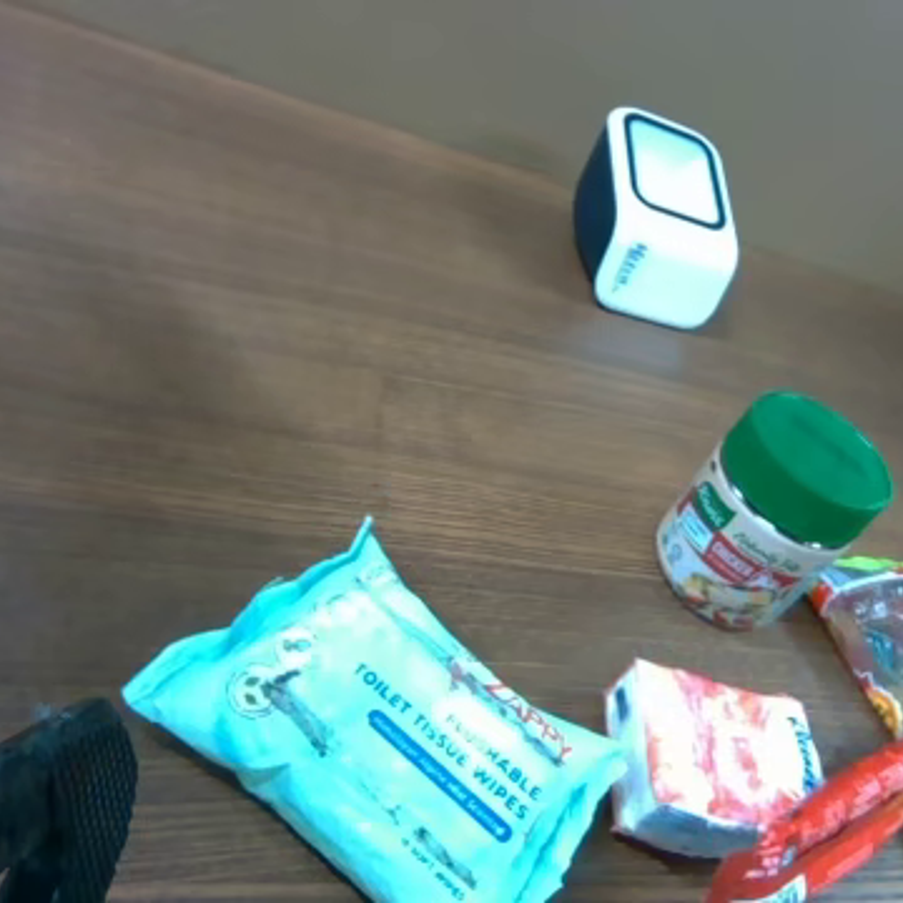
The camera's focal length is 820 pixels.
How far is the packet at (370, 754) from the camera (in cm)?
21.3
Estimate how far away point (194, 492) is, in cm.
29.2
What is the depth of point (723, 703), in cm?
28.6
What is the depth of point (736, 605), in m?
0.341
